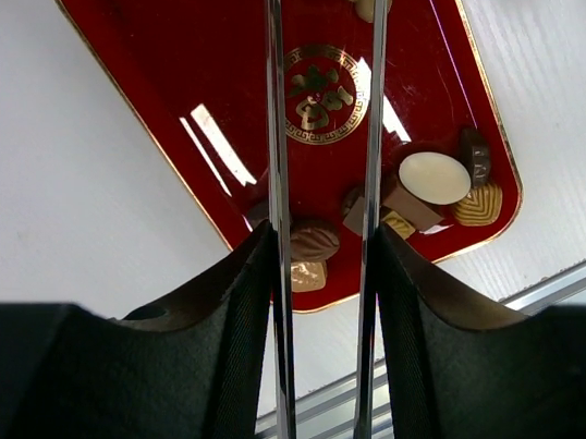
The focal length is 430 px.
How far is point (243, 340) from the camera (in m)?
0.079
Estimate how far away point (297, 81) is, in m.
0.228
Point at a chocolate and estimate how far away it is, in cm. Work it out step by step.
Position in the image: (476, 158)
Endpoints: (475, 129), (475, 186)
Span in the image = 186 − 129 = 57 px
True span ≈ 3.2 cm
Depth = focal length × true span / span in the image = 430 × 3.2 / 57 = 24.1 cm
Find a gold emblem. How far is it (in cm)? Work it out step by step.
Position in the image: (326, 81)
Endpoints: (327, 46), (327, 143)
Span in the image = 143 − 46 = 97 px
True span ≈ 5.3 cm
Depth = focal length × true span / span in the image = 430 × 5.3 / 97 = 23.5 cm
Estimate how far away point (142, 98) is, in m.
0.219
